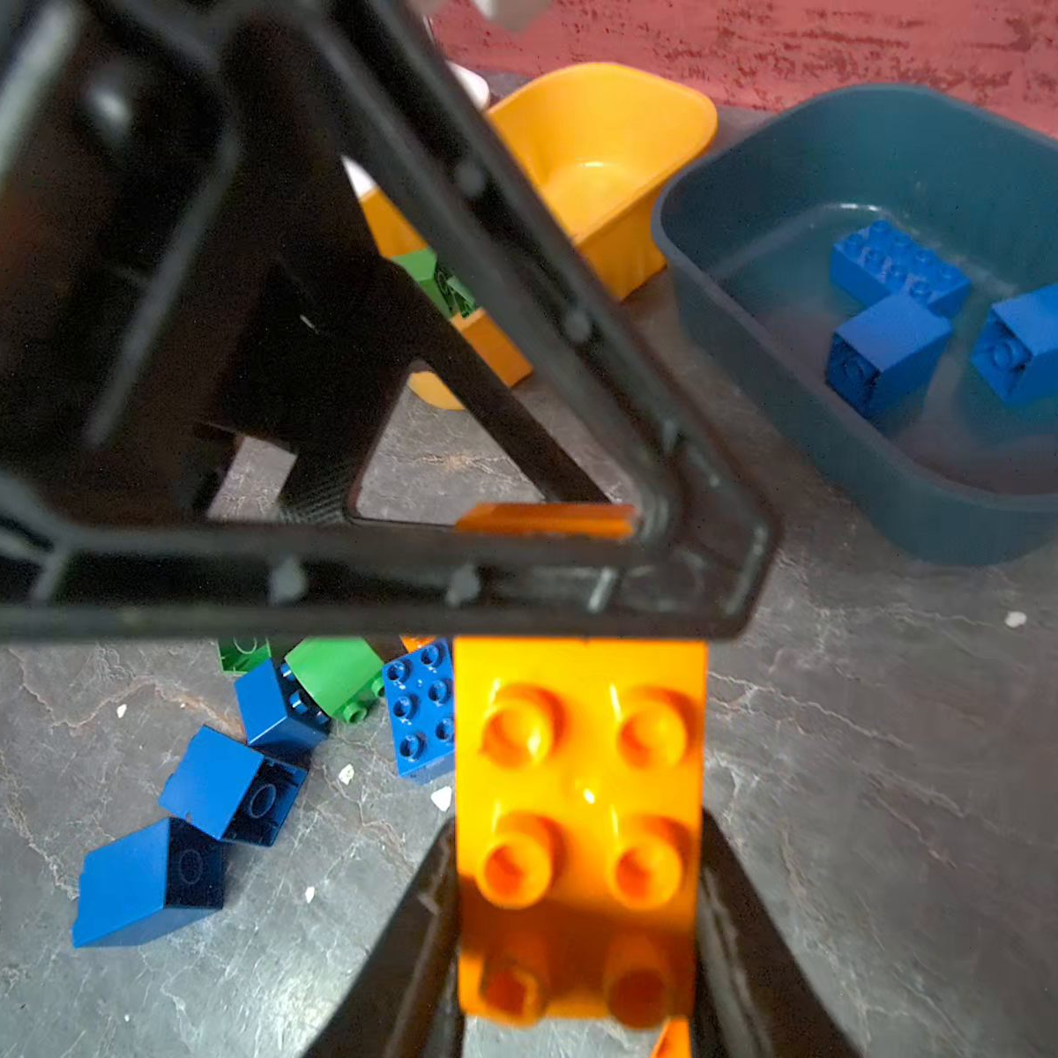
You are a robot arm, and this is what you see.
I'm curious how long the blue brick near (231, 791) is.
4.9 cm.
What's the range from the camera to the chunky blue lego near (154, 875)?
23.1 cm.
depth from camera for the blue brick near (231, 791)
24.2 cm.
